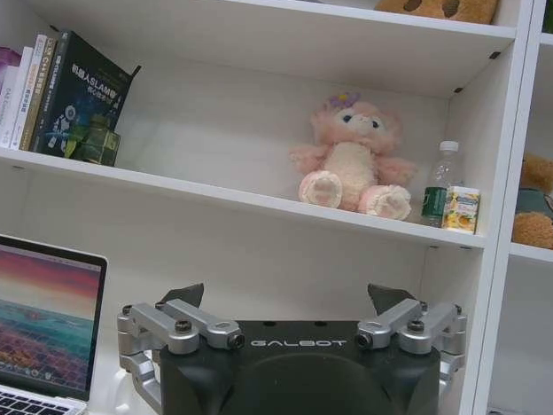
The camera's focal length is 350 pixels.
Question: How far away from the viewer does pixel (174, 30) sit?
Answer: Around 72.9 cm.

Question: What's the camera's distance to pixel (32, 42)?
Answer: I'd estimate 77.1 cm.

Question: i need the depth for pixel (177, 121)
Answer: 83.4 cm.

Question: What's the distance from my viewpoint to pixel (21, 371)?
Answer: Maybe 46.4 cm.

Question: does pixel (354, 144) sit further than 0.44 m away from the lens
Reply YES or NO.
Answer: YES

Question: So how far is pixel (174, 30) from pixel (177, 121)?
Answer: They're about 19.7 cm apart.

